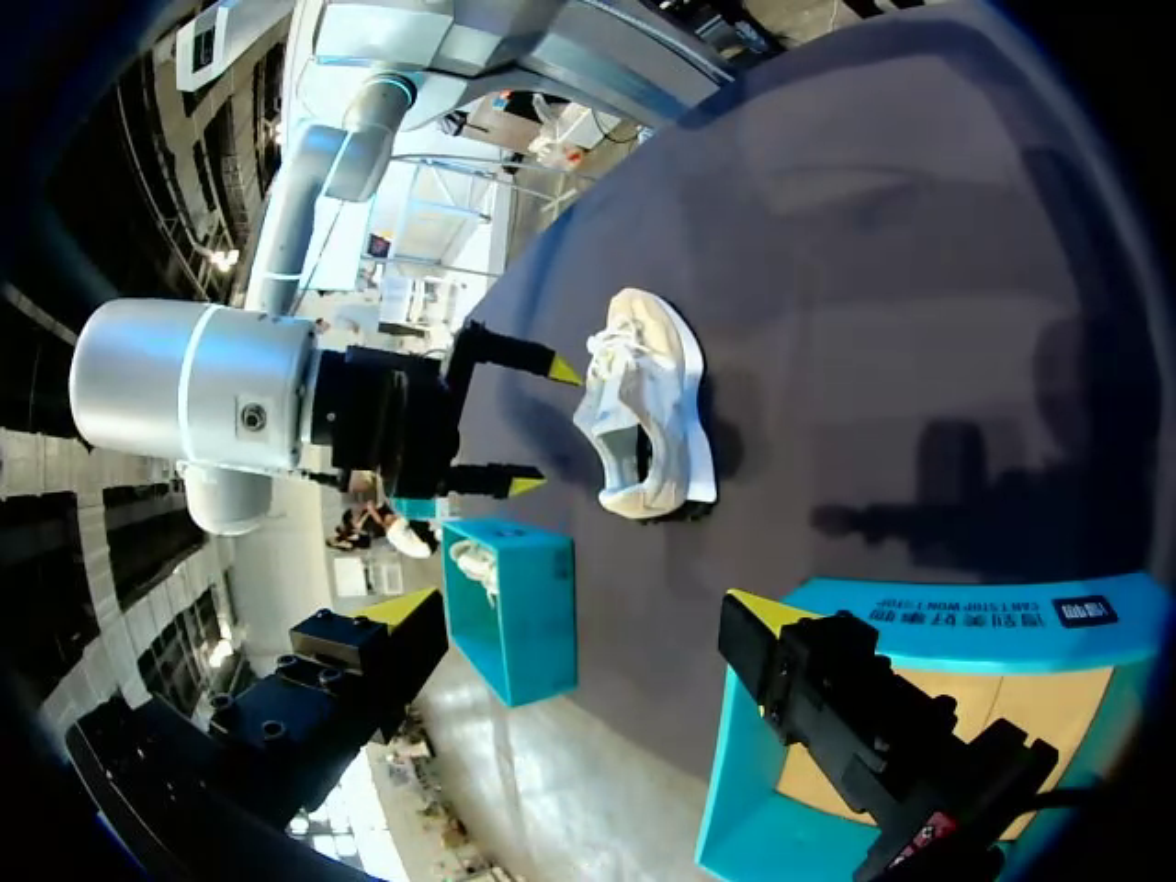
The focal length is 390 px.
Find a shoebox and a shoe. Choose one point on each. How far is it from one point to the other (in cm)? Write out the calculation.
Shoebox: pixel (517, 638), depth ≈ 57.2 cm
Shoe: pixel (647, 368), depth ≈ 40.3 cm
Offset across the image ≈ 43.0 cm
Depth offset = 57.2 - 40.3 = 16.9 cm
Total distance = √(offset across the image² + depth offset²) = √(43.0² + 16.9²) = 46.2 cm
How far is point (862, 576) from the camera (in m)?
0.264
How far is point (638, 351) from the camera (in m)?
0.408
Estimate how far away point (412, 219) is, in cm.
333.5
